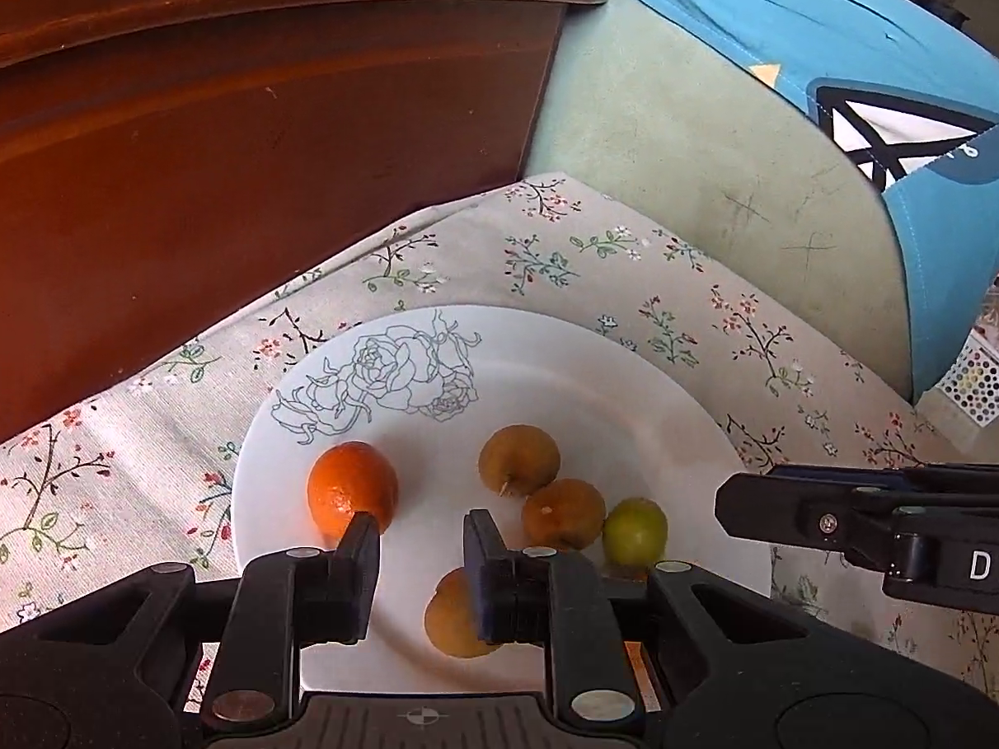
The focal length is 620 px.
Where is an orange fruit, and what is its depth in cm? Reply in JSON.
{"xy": [352, 491], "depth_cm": 18.8}
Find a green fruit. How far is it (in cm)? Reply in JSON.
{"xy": [635, 531], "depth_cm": 19.1}
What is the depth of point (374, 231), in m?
0.335
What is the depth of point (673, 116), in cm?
34.1
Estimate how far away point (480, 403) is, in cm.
25.7
